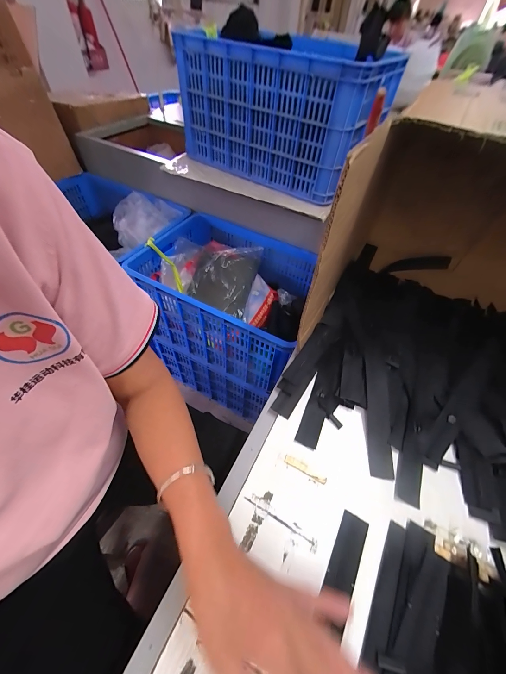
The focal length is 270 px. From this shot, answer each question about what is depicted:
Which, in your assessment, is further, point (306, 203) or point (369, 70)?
point (306, 203)

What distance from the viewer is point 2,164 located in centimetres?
15.6

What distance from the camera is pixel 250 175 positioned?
2.874ft

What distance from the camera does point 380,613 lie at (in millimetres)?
276

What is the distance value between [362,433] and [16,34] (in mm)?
1454

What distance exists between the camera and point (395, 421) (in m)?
0.399

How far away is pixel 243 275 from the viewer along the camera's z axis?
0.936 metres

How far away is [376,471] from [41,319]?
0.407 metres

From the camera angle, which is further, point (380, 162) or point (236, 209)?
point (236, 209)

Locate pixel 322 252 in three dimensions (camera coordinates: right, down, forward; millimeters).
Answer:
(83, -102, 325)

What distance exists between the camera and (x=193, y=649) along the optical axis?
10.09 inches

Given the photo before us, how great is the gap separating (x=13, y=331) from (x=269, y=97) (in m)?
0.830

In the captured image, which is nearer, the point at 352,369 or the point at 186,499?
the point at 186,499

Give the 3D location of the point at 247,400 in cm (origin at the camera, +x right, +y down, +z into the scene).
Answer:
(-2.0, 23.8, 101.4)

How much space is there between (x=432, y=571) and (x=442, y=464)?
0.129 meters

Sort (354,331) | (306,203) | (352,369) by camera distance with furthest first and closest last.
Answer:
1. (306,203)
2. (354,331)
3. (352,369)

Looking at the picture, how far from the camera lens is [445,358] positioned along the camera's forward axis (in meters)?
0.454

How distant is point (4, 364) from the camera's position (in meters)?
0.191

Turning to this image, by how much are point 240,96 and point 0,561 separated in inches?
39.56

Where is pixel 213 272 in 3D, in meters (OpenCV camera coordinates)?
(-0.141, -0.230, 0.959)

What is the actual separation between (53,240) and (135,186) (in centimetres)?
107.1

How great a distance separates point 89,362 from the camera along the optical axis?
0.237 m

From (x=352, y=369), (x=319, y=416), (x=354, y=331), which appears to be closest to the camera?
(x=319, y=416)
